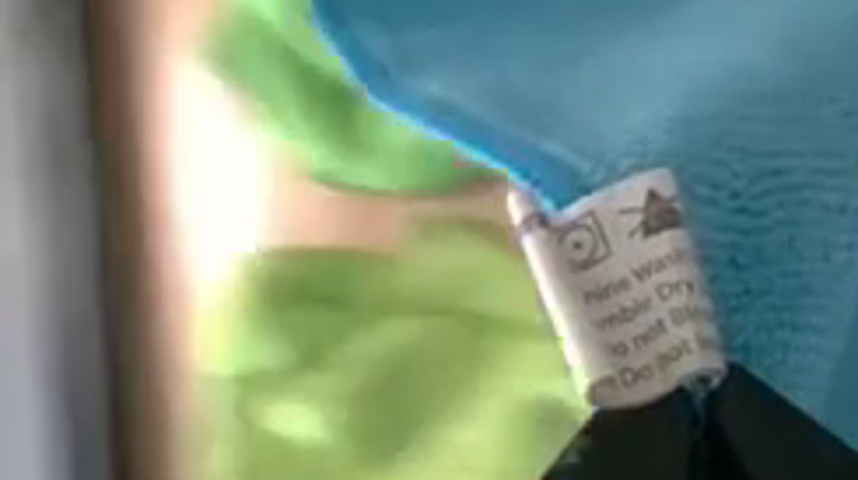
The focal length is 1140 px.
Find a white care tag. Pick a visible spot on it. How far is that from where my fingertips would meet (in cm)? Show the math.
Where the fingertips would meet: pixel (706, 419), depth ≈ 11.0 cm
White care tag: pixel (611, 250), depth ≈ 10.1 cm
Forward = object depth − fingertip depth = 10.1 − 11.0 = -0.9 cm
Right of the fingertips ≈ -0.9 cm
Down from the fingertips ≈ -1.6 cm
Total distance = √(forward² + right² + down²) = √((-0.9)² + (-0.9)² + (-1.6)²) = 2.0 cm
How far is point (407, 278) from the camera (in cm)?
41.2
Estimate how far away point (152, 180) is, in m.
0.506
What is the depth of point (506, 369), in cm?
36.7
